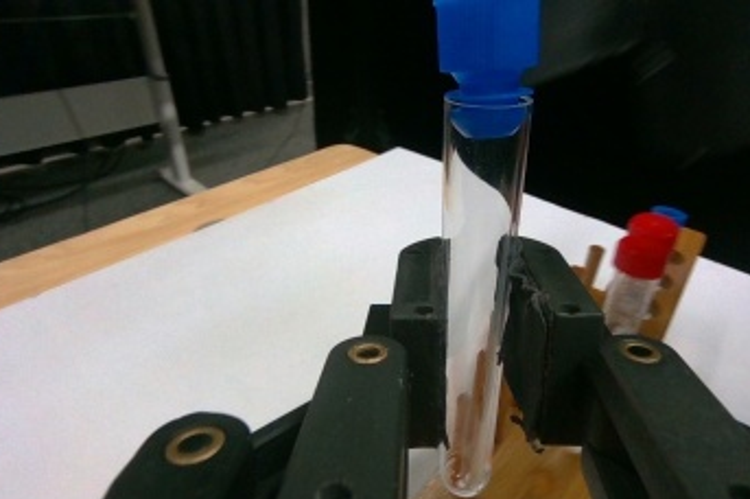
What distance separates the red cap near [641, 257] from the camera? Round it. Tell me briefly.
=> The depth of the red cap near [641, 257] is 8 inches.
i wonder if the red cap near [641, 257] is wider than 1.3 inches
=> No
